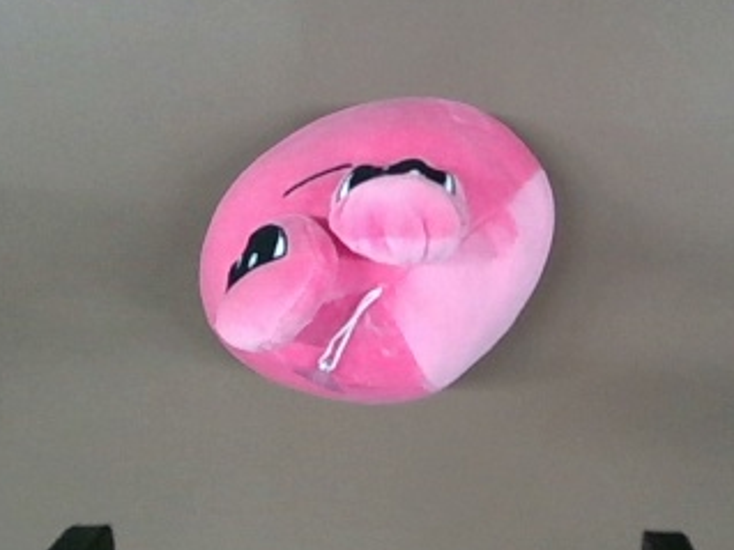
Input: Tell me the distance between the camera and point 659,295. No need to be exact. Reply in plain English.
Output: The picture puts point 659,295 at a depth of 532mm.
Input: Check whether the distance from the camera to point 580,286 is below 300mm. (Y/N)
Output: N
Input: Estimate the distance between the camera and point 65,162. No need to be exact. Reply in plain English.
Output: Looking through the camera, point 65,162 is about 547mm away.
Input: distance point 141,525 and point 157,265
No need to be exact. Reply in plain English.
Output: The distance of point 141,525 from point 157,265 is about 176mm.
